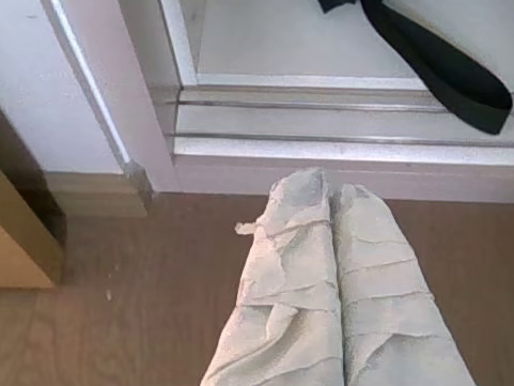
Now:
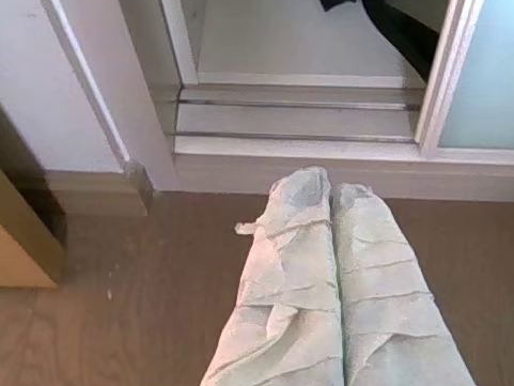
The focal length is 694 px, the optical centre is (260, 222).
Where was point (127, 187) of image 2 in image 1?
[127, 188]
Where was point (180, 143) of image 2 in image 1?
[179, 144]
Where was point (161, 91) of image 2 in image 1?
[161, 92]
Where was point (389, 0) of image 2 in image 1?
[387, 2]
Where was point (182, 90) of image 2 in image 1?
[181, 91]
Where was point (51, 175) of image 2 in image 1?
[51, 176]
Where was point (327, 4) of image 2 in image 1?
[326, 6]
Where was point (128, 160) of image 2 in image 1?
[128, 162]
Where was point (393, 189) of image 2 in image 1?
[392, 190]
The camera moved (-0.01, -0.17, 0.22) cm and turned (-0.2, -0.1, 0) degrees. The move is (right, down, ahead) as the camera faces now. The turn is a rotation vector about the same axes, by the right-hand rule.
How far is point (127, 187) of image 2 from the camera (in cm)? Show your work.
Match in image 1: (127, 188)
Lens distortion: small
Without the rotation = (127, 188) rotated by (0.2, 0.1, 0) degrees = (128, 186)
Parallax in x = 128 − 127 = 1 px, too small to triangulate
Depth by eye ≈ 75.1 cm
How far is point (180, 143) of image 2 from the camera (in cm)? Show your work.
Match in image 1: (179, 144)
Lens distortion: small
Without the rotation = (179, 144) rotated by (0.2, 0.1, 0) degrees = (180, 142)
Parallax in y = 142 − 143 = -1 px, too small to triangulate
Depth by eye ≈ 74.5 cm
